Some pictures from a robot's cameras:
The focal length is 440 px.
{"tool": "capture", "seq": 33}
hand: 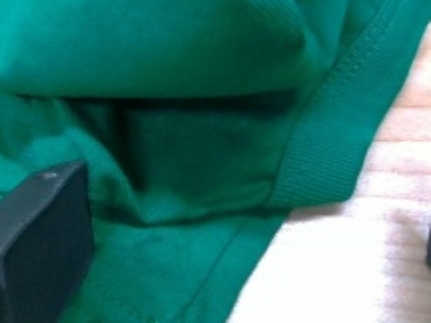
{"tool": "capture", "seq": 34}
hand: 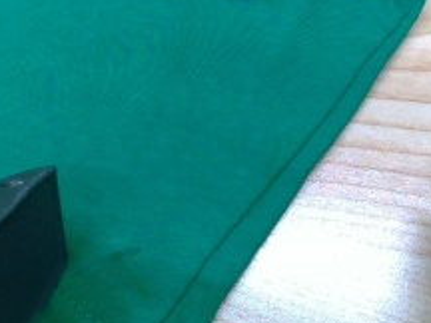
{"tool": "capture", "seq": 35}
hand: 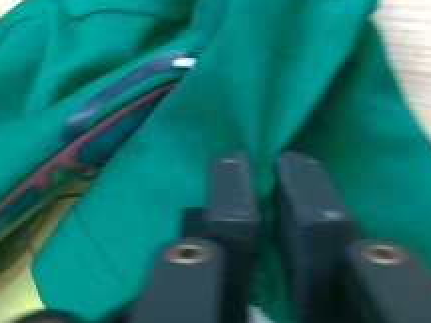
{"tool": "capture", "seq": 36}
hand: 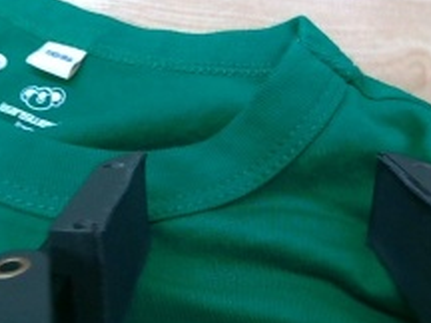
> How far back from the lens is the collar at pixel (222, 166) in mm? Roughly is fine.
About 103 mm.
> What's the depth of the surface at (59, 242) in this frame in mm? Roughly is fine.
About 66 mm.
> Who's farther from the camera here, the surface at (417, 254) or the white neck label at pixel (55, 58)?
The white neck label at pixel (55, 58).
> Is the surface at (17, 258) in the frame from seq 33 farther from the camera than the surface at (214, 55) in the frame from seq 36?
No.
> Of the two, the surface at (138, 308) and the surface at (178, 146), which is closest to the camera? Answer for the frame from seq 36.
The surface at (138, 308).
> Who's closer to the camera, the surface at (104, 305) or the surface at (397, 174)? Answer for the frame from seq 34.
The surface at (104, 305).
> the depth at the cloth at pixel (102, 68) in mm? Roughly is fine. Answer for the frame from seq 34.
About 109 mm.
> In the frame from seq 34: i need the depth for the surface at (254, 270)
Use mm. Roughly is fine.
About 97 mm.
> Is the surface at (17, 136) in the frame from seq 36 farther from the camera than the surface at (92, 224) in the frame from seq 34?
Yes.
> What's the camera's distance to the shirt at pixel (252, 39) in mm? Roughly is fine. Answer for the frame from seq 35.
About 130 mm.
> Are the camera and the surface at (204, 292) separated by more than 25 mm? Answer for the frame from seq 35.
Yes.
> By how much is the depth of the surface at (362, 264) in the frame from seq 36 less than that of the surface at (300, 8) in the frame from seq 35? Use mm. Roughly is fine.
64 mm.
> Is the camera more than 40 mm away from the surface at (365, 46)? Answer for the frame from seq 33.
Yes.
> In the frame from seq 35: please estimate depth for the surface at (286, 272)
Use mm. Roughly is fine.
About 85 mm.
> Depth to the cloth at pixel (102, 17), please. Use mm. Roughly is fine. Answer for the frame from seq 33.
About 80 mm.
